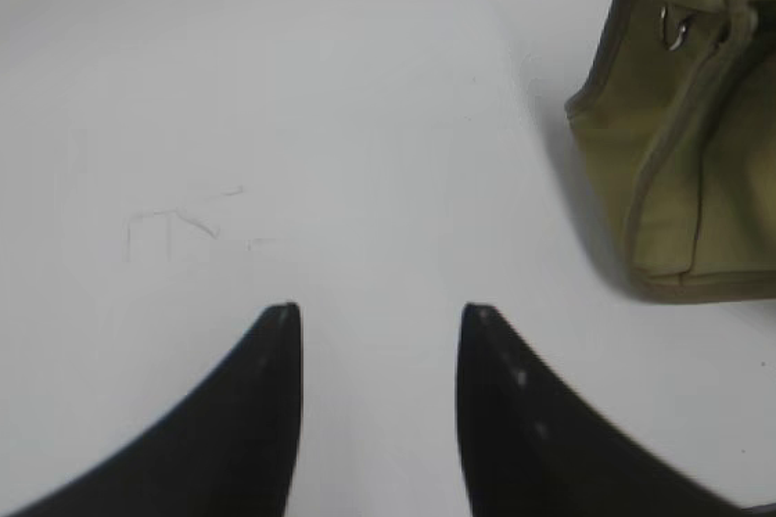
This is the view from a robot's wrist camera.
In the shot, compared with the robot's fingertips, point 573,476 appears lower.
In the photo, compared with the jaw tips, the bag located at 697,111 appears higher.
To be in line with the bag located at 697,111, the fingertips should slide 6.1 inches to the right.
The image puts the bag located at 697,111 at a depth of 12.9 inches.
